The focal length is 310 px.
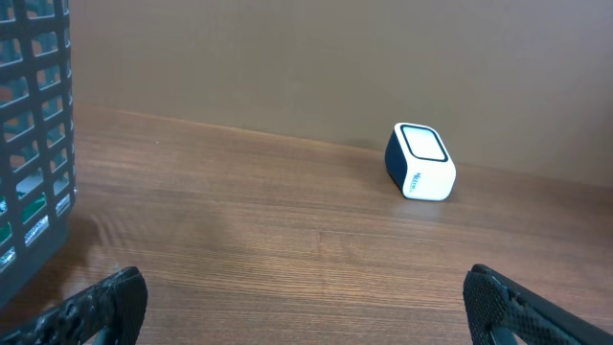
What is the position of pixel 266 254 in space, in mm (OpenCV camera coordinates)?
(-45, 89, 341)

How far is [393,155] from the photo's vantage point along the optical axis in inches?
21.37

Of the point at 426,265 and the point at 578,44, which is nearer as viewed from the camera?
the point at 426,265

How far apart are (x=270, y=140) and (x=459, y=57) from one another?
378 mm

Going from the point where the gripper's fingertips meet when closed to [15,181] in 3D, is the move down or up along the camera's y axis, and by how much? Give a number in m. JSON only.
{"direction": "up", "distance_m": 0.028}

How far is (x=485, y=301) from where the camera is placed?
83mm

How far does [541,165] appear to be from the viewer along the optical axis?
0.692m

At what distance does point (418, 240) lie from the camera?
41.6 cm

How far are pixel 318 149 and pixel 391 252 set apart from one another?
0.876 feet

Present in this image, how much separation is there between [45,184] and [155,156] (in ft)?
0.805

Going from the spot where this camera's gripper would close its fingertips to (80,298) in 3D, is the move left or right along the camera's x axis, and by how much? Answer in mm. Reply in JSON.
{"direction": "left", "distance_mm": 51}

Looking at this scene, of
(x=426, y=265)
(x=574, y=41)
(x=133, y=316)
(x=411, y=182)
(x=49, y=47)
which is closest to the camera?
(x=133, y=316)

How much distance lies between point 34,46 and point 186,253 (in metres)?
0.211

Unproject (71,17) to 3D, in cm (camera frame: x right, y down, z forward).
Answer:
(-38.4, -25.3, 50.0)

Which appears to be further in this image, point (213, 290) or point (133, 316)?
point (213, 290)

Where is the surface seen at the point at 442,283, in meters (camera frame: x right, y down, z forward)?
(0.156, 0.126, 0.356)

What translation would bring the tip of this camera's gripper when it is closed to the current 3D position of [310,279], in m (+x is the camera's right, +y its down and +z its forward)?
(0.004, 0.077, 0.229)

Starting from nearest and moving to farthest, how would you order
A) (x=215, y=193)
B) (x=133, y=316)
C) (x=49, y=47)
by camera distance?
1. (x=133, y=316)
2. (x=49, y=47)
3. (x=215, y=193)

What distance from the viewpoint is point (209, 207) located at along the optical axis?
15.40 inches

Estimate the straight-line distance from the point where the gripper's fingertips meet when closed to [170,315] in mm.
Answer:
219

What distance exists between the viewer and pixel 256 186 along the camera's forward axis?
45.2 centimetres

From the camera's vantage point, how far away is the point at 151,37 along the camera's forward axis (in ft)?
1.713

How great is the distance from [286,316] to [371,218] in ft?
0.665

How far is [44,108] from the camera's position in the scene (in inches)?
8.57

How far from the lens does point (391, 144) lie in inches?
21.79

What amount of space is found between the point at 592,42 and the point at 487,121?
211mm

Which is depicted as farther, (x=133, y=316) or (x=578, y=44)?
(x=578, y=44)
